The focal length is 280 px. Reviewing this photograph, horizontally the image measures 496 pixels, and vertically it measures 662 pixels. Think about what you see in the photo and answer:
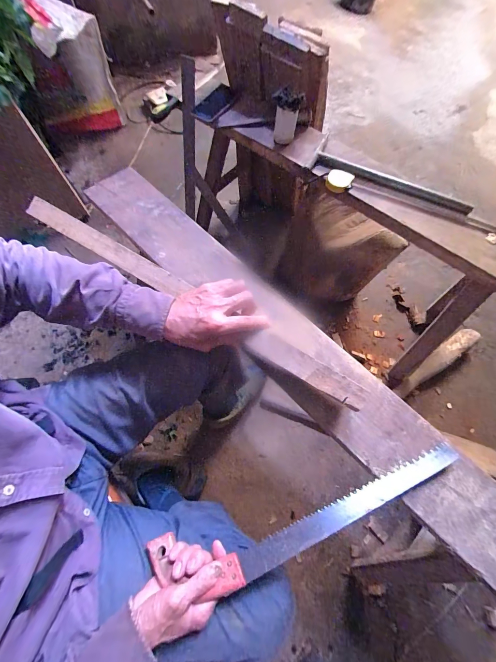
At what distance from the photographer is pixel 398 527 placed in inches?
31.03

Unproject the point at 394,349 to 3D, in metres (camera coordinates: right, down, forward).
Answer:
(0.553, 0.070, 1.057)

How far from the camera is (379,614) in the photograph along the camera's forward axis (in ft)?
2.35

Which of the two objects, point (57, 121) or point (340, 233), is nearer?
point (340, 233)

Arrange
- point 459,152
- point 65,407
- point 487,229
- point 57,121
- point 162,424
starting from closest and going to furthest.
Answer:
point 65,407 → point 487,229 → point 162,424 → point 57,121 → point 459,152

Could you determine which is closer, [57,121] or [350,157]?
[350,157]

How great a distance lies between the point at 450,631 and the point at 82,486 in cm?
98.7

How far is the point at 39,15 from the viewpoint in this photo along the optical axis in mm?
834

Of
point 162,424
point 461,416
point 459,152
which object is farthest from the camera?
point 459,152

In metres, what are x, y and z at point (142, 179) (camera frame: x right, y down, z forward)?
(-0.257, -0.367, 0.681)

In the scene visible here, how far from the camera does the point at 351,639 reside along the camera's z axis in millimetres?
698

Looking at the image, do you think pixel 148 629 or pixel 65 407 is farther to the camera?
pixel 65 407

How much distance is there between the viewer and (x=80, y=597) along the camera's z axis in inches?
14.77

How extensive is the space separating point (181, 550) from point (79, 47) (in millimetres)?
1706

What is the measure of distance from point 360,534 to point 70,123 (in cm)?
202.8

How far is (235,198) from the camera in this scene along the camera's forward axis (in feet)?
4.30

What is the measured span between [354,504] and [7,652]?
17.95 inches

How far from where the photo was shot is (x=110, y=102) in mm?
1299

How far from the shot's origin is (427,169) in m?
1.51

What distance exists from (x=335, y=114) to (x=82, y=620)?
2.18m

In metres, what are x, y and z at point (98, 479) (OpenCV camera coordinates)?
(-0.241, 0.239, 0.452)

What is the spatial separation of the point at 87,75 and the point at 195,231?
119.2cm

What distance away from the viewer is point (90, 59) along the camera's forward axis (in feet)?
3.79
